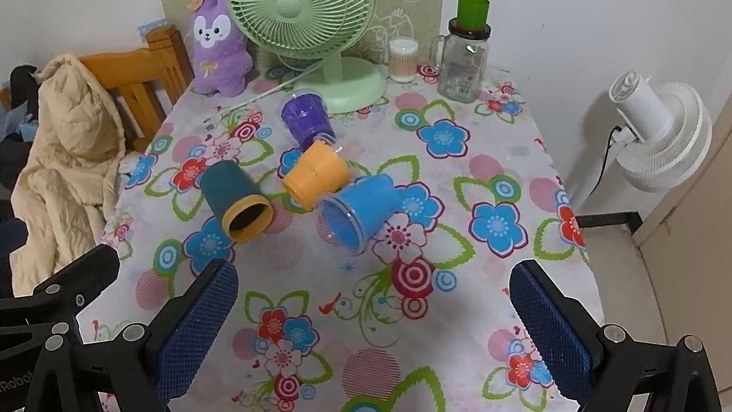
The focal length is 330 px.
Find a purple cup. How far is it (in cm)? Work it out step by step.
Position in the image: (308, 119)
Endpoints: (287, 128), (327, 114)
Size in the image = √((327 - 287)² + (128 - 114)²) = 42 px
Physical size ≈ 6.4 cm
Distance = focal length × physical size / size in the image = 330 × 6.4 / 42 = 50.3 cm
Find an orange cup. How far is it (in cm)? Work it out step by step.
Position in the image: (316, 175)
Endpoints: (293, 200), (338, 155)
Size in the image = √((338 - 293)² + (200 - 155)²) = 64 px
Physical size ≈ 8.0 cm
Distance = focal length × physical size / size in the image = 330 × 8.0 / 64 = 41.2 cm
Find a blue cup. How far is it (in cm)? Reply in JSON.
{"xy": [363, 209], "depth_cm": 35.2}
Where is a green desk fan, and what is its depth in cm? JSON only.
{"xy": [304, 6], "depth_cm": 38.4}
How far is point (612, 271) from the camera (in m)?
1.070
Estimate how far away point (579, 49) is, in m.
0.626
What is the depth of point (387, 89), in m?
0.613
